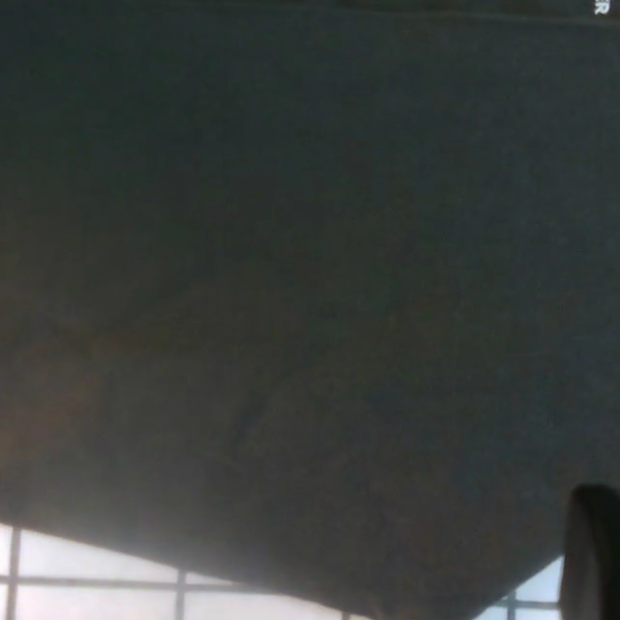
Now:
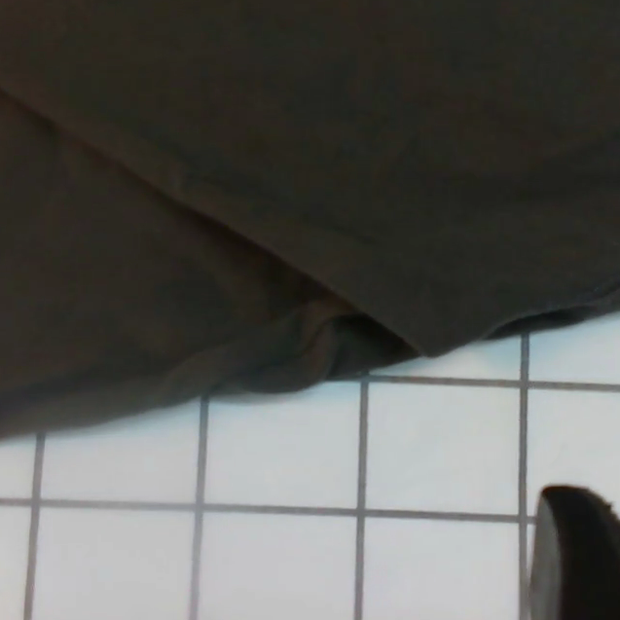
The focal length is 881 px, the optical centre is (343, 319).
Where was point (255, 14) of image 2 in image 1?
out of view
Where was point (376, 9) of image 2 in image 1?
out of view
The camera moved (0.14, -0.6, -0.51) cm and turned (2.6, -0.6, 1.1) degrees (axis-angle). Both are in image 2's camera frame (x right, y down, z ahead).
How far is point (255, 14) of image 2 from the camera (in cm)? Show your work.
Match in image 1: out of view, so can't triangulate
Depth ≈ 27.8 cm
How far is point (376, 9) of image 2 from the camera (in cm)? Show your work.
Match in image 1: out of view, so can't triangulate
Depth ≈ 27.8 cm
